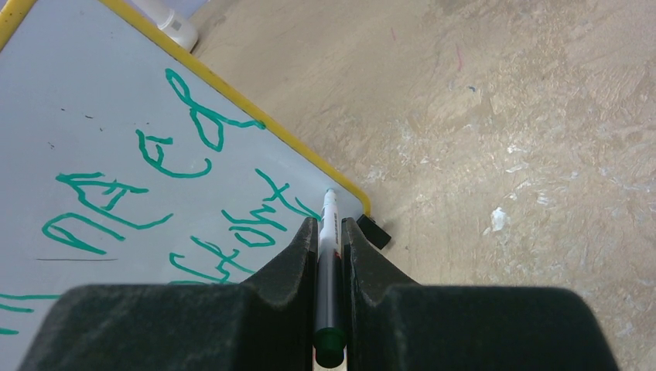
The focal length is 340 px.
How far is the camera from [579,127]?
0.725ft

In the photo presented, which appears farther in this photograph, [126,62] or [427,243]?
[427,243]

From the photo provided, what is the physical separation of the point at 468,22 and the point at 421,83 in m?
0.066

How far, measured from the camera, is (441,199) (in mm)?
248

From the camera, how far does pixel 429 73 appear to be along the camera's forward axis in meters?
0.287

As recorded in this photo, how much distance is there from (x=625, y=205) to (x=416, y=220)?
125mm

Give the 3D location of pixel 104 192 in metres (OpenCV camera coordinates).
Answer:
(-0.115, 0.001, 0.166)

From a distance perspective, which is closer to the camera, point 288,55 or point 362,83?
point 362,83

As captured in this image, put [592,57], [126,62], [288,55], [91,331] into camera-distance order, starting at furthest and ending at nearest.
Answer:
[288,55] → [592,57] → [126,62] → [91,331]

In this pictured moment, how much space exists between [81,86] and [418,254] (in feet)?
0.715

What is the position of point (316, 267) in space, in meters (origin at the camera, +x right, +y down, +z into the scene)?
(-0.006, 0.025, 0.110)

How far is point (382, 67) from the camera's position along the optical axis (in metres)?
0.313

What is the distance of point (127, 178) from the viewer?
16.9cm

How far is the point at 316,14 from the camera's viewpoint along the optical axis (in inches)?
14.97

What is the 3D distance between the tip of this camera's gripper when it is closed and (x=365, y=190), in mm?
137

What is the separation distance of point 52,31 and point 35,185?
6.9 centimetres

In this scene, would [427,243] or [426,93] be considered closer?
[427,243]

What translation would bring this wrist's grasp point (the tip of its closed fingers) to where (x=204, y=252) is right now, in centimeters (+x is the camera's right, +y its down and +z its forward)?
(-7.8, 1.2, 5.8)

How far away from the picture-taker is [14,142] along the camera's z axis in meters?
0.142

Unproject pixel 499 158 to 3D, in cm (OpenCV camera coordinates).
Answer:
(11.8, -2.2, 23.8)

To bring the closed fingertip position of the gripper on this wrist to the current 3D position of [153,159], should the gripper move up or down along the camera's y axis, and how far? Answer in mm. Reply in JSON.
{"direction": "up", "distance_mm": 42}

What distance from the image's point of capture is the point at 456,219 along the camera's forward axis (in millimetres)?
239

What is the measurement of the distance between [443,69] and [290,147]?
16.2cm

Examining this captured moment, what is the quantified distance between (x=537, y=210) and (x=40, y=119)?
273 millimetres

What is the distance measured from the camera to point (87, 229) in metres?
0.170

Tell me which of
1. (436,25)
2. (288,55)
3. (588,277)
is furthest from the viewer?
(288,55)

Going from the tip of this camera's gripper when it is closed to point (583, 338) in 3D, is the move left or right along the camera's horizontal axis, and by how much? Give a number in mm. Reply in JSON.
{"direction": "right", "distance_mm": 25}
